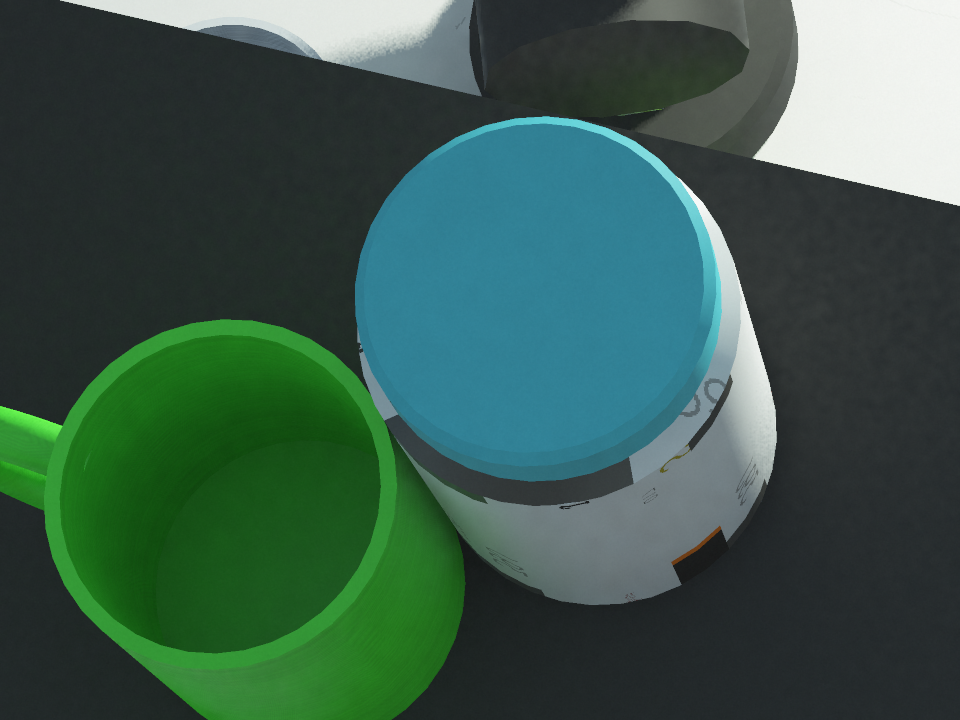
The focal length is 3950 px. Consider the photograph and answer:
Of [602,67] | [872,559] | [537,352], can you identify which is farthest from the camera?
[602,67]

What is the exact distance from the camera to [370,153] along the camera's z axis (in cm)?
83.2

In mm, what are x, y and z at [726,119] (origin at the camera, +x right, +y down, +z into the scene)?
(89, -87, 1432)

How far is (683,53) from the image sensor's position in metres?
1.341

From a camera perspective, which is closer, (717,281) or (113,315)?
(717,281)

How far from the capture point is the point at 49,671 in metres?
0.812

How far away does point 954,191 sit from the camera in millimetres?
1448

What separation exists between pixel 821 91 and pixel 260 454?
68.6cm

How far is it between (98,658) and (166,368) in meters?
0.088

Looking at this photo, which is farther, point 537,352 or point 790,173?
point 790,173

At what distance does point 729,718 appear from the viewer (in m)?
0.788

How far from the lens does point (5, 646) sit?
81.4 cm

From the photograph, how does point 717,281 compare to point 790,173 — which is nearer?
point 717,281

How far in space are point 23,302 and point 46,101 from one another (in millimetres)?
45

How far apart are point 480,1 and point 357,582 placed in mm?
648

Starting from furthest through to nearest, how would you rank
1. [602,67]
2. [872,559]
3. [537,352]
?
1. [602,67]
2. [872,559]
3. [537,352]

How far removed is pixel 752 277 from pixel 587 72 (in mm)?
544

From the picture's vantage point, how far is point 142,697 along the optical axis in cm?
80.7

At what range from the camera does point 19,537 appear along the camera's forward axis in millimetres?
820

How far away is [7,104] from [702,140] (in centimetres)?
61.2

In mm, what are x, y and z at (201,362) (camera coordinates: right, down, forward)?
(-53, 0, 752)

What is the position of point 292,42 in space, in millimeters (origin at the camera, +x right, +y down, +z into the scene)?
(-66, -112, 1392)

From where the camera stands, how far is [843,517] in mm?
796
